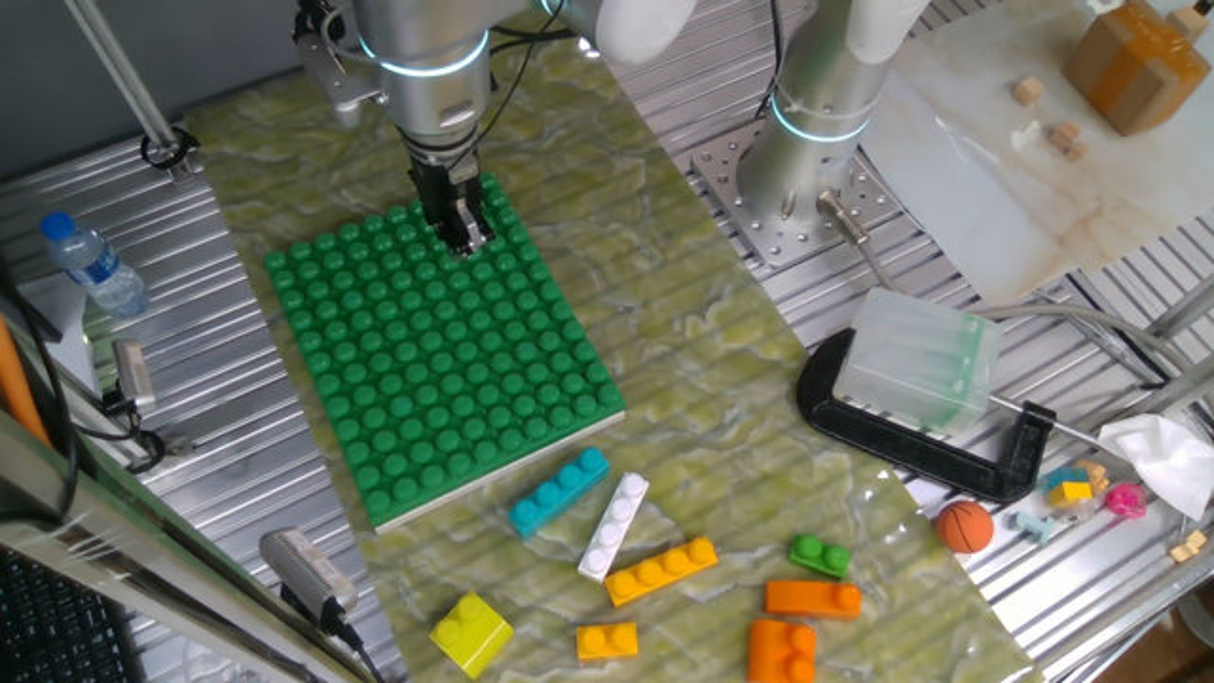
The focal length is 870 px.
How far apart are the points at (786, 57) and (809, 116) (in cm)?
7.4
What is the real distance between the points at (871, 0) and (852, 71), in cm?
11.1
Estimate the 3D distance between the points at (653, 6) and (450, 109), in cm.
19.4
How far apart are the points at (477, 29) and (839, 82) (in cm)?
49.1
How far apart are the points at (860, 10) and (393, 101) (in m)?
0.487
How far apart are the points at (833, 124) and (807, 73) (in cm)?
7.9
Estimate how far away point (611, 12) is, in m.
0.619
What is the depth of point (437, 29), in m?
0.642
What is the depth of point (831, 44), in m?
0.960
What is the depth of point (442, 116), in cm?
72.3
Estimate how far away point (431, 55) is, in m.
0.661
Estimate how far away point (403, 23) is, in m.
0.632
